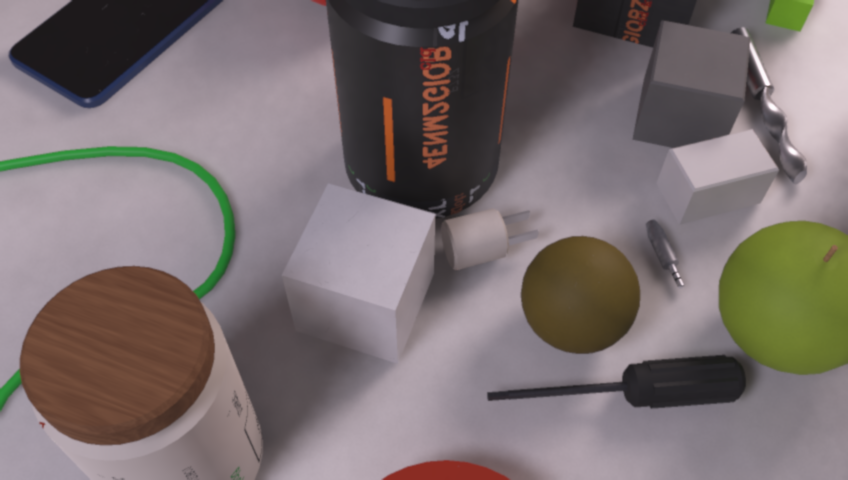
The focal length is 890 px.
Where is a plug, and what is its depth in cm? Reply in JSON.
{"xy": [663, 250], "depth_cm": 46.6}
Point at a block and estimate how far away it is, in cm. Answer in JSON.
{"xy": [716, 176], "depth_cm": 46.3}
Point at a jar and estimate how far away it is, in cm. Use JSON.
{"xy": [139, 381], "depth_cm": 30.6}
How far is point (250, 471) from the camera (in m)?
0.392
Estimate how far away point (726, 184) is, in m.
0.462
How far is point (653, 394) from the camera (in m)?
0.412
